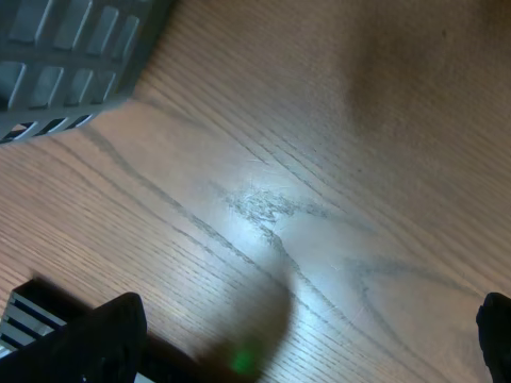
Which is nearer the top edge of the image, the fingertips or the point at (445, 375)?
the fingertips
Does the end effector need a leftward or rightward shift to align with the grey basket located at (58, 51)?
left
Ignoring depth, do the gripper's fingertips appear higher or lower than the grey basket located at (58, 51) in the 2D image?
lower
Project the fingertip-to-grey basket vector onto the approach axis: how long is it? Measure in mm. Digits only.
99
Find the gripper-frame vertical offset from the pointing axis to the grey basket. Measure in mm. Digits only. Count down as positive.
-61
